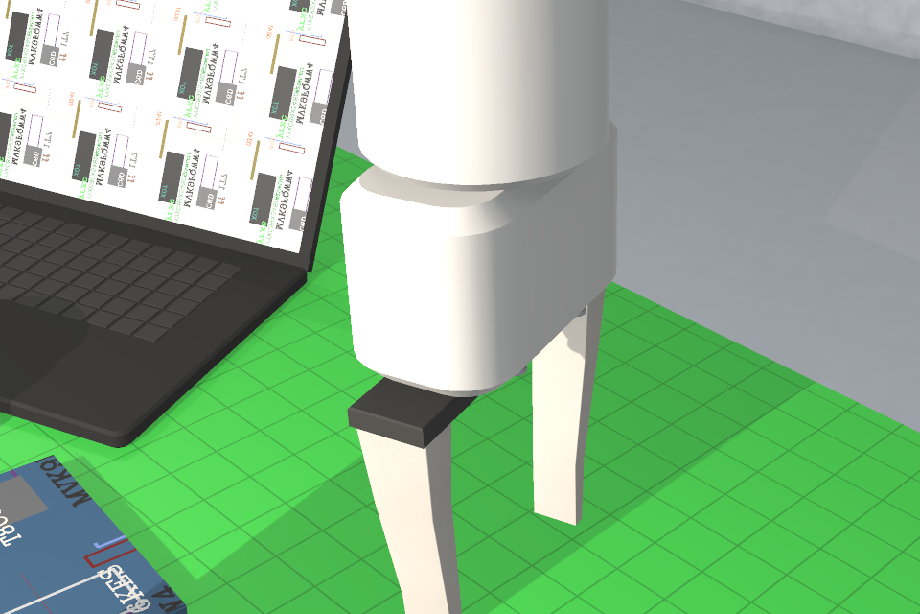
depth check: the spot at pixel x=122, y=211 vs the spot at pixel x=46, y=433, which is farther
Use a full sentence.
Checking the spot at pixel x=122, y=211 against the spot at pixel x=46, y=433, the farther from the camera turns out to be the spot at pixel x=122, y=211.
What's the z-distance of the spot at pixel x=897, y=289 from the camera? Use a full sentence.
By my estimate, the spot at pixel x=897, y=289 is 97.0 inches from the camera.
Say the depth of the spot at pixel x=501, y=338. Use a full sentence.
Along the camera's viewing axis, the spot at pixel x=501, y=338 is 13.7 inches out.
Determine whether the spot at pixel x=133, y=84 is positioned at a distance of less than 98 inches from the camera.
Yes.
